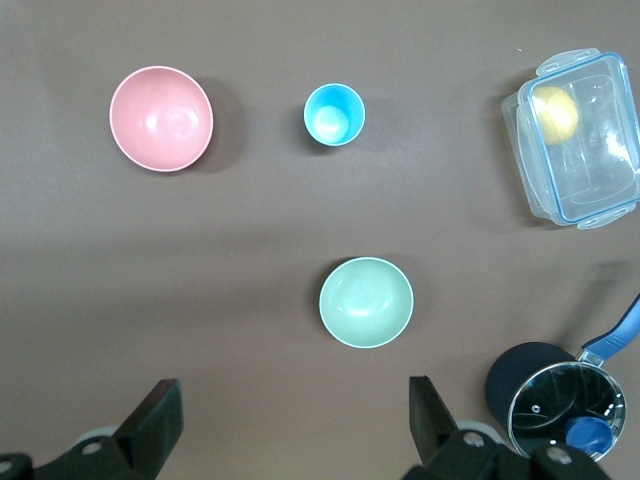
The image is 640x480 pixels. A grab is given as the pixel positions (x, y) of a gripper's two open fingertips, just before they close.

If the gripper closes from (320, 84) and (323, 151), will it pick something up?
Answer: Yes

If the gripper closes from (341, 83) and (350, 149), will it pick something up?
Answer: Yes

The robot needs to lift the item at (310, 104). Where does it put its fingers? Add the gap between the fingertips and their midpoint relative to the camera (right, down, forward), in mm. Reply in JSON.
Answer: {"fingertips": [[302, 106], [363, 130]], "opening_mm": 90, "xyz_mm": [15, -170, 531]}

